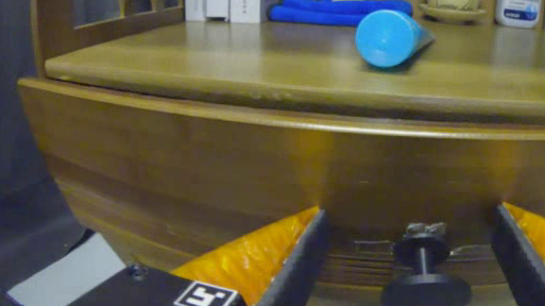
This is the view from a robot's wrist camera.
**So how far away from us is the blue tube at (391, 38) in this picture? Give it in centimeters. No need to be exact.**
15

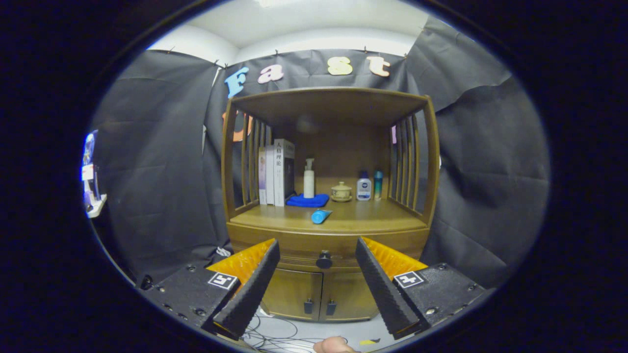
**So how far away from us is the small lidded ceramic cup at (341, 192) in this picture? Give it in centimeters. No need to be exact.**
61

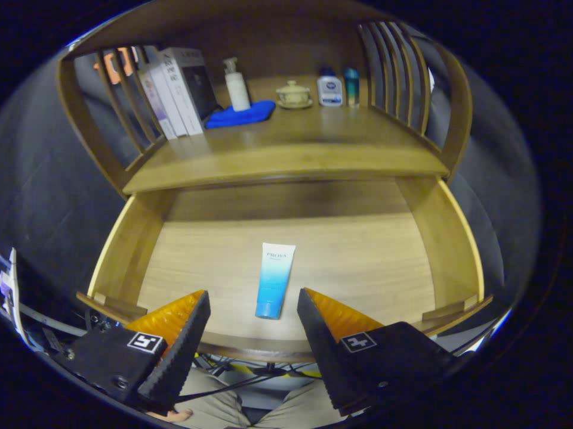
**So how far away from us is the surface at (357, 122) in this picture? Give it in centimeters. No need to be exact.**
33

